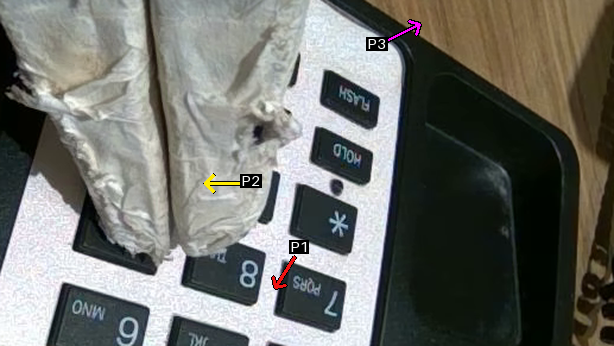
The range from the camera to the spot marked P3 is twenty-one centimetres.
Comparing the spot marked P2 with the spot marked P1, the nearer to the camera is the spot marked P2.
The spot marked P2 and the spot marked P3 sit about thirteen centimetres from each other.
